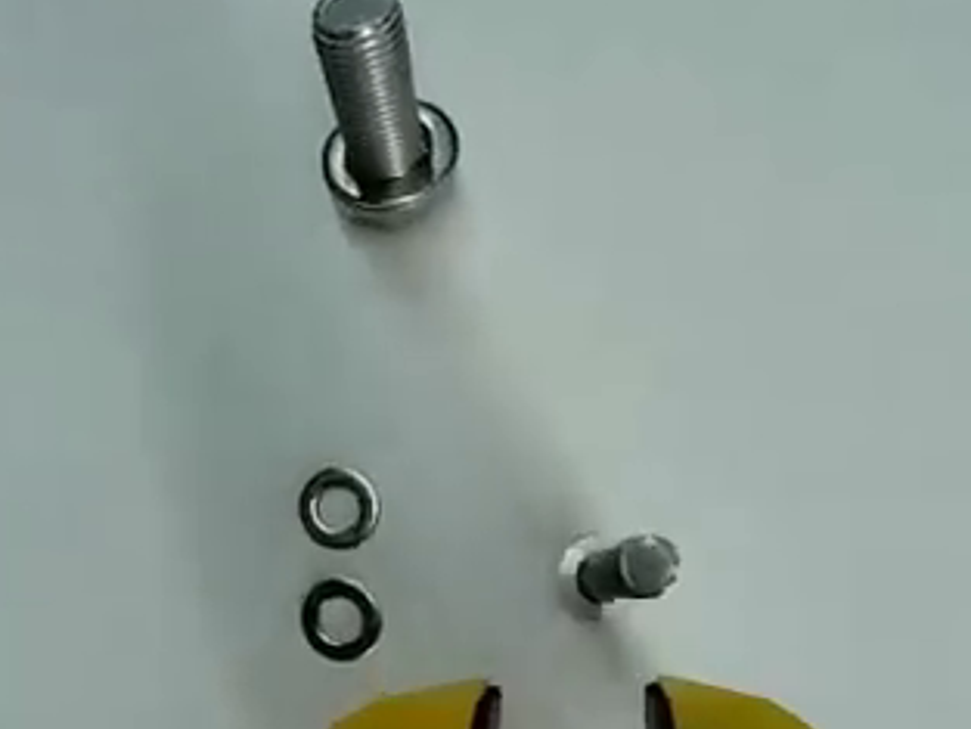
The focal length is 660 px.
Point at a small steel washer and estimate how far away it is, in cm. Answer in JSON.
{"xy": [339, 479], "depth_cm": 14.9}
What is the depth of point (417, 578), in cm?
14.4
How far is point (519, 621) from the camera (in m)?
0.142
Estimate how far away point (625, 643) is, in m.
0.142
